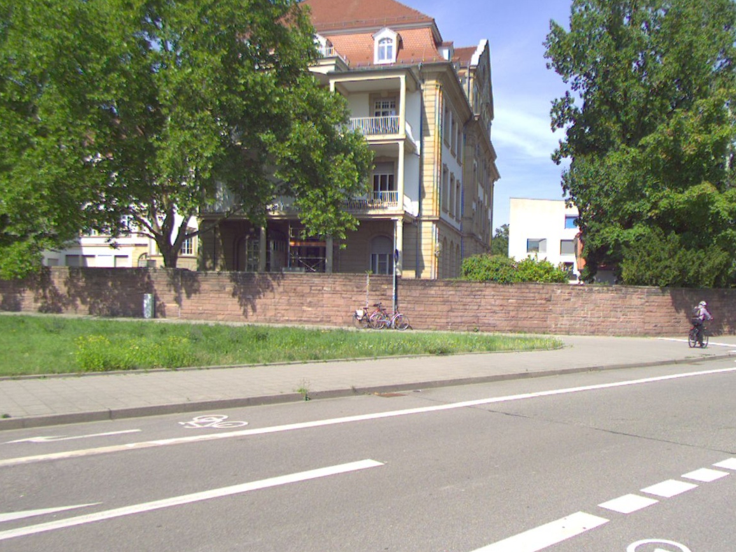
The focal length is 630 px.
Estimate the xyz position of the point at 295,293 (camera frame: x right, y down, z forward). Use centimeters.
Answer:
(-324, 74, 2844)

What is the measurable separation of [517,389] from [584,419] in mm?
2936

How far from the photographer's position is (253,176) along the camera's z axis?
28.8 metres

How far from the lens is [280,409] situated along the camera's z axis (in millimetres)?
9037

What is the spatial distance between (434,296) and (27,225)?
18418 millimetres

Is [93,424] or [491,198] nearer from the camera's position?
[93,424]

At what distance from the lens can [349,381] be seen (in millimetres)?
11189

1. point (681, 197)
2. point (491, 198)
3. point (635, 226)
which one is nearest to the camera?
point (681, 197)

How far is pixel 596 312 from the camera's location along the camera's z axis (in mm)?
28308

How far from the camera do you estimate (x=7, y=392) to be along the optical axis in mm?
9013

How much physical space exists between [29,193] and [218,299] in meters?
8.78

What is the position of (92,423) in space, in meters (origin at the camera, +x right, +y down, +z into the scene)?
(-3.38, 1.74, 7.75)

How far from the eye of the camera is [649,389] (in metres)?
11.7

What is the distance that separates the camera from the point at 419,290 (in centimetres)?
2752

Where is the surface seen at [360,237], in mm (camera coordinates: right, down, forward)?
(-490, -2361, 41137)

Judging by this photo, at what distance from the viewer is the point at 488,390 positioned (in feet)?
36.9

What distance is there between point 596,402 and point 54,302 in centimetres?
3001

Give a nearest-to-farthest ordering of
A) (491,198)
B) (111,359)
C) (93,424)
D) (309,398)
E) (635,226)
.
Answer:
(93,424)
(309,398)
(111,359)
(635,226)
(491,198)

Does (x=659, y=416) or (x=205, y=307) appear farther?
(x=205, y=307)

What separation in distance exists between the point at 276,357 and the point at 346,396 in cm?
350

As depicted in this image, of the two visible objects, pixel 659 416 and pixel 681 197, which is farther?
pixel 681 197

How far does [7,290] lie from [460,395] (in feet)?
102

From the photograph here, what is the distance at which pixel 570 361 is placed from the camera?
1572 cm
